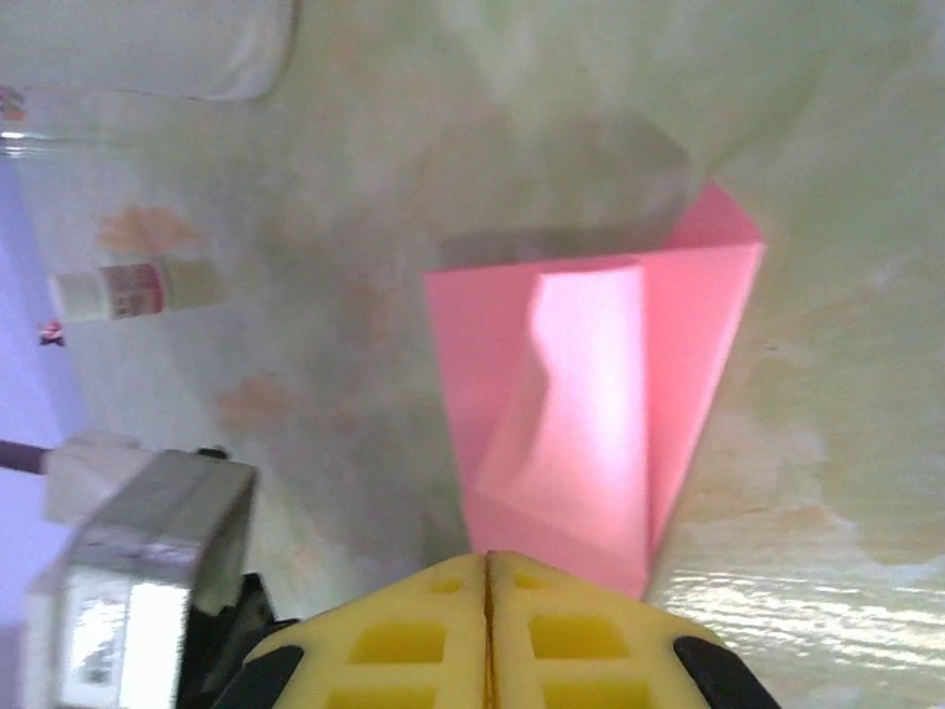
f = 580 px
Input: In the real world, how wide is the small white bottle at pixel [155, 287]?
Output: 27 millimetres
